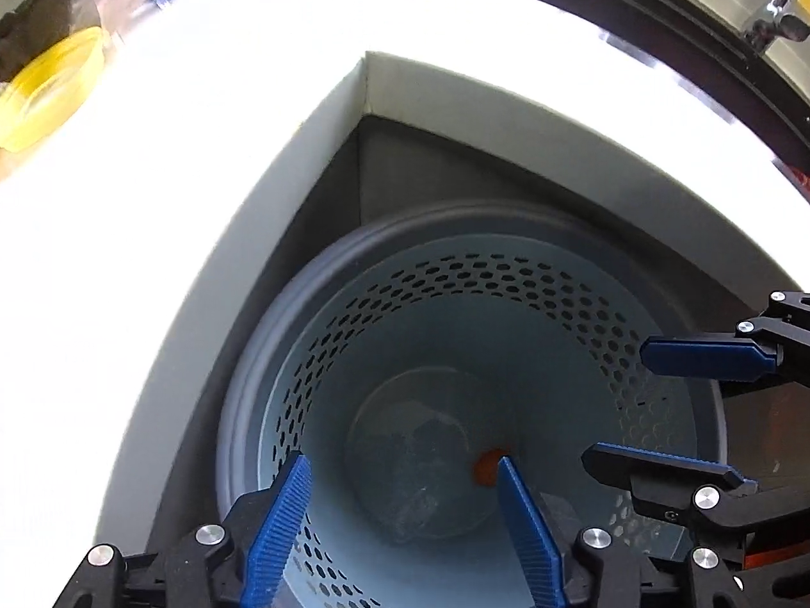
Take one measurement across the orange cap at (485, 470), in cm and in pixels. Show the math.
Real size: about 4.1 cm
Opposite edges: (479, 485), (496, 448)
Size in pixels = sqrt((496 - 479)^2 + (485 - 448)^2) = 41 px
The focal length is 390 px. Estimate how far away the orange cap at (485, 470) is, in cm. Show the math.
Depth = focal length * real size / size in pixels = 390 * 4.1 / 41 = 39.0 cm
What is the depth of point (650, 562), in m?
0.067
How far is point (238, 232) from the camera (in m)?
0.104
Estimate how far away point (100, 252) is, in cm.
9.1
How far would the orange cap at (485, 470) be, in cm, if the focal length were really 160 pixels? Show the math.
Depth = focal length * real size / size in pixels = 160 * 4.1 / 41 = 16.0 cm
